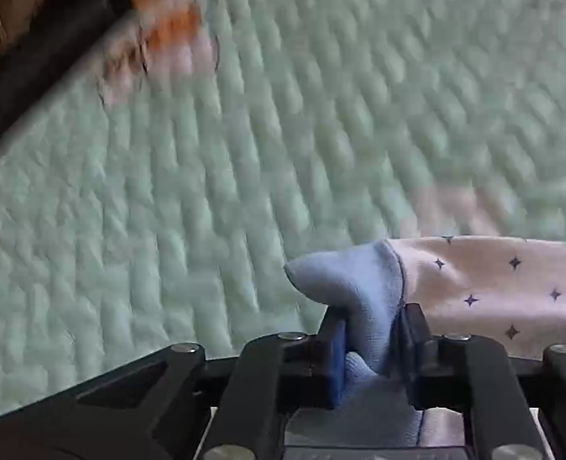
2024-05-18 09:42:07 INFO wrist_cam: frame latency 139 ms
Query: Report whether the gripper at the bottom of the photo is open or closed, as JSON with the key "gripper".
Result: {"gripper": "closed"}
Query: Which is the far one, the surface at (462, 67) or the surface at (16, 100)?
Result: surface at (16, 100)
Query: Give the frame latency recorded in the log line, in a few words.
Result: 139 ms
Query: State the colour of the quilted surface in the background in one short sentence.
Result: The quilted surface is pale green.
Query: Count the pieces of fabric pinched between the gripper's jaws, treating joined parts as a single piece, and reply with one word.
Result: One
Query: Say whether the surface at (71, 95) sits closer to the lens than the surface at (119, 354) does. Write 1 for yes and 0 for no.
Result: 0
